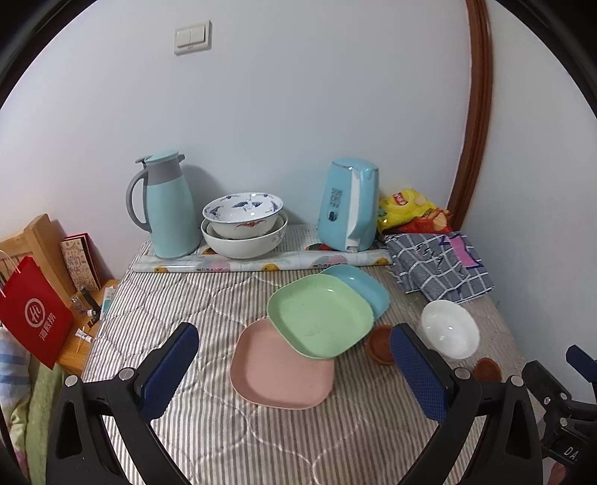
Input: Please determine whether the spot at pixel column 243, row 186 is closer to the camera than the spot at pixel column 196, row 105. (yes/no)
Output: No
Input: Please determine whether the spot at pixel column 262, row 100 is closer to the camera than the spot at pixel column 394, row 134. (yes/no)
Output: Yes
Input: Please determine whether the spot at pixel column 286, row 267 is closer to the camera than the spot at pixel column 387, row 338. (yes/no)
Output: No
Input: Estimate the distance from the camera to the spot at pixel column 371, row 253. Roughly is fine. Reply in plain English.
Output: The camera is 0.49 m from the spot at pixel column 371, row 253.
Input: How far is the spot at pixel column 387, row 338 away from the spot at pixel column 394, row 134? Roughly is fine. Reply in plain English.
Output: 0.51 m
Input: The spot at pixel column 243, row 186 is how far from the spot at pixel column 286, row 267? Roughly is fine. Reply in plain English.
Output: I get 0.25 m.
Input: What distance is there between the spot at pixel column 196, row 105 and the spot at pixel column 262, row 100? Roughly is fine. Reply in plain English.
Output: roughly 0.16 m
